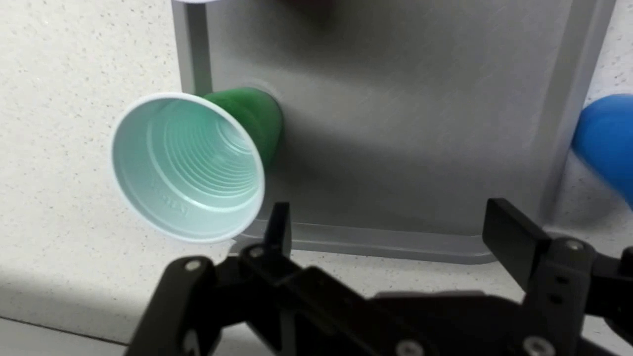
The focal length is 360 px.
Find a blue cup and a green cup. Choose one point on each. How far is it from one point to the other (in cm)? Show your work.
Blue cup: at (610, 141), depth ≈ 23.5 cm
Green cup: at (188, 167), depth ≈ 24.3 cm
Gap in the image plane ≈ 27.7 cm
Depth gap = 24.3 - 23.5 = 0.8 cm
Total distance = √(gap in the image plane² + depth gap²) = √(27.7² + 0.8²) = 27.7 cm
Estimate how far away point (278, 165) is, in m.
0.32
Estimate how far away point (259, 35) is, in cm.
28.1
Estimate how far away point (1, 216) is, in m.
0.38
